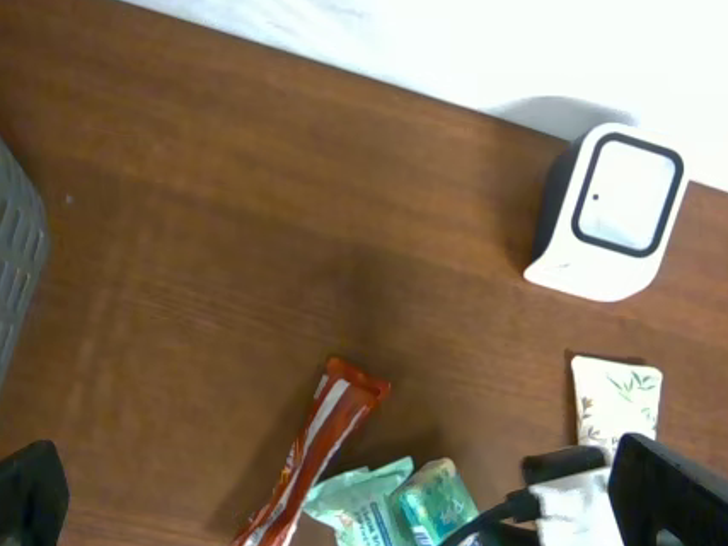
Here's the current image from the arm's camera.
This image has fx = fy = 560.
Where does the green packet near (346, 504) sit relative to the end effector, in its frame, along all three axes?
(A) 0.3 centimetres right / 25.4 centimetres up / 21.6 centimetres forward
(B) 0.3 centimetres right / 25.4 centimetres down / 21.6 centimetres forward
B

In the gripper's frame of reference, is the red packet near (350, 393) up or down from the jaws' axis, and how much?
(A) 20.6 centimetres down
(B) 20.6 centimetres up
A

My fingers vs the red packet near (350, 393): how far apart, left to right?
0.6 centimetres right

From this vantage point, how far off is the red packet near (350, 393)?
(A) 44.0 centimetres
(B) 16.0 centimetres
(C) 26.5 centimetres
A

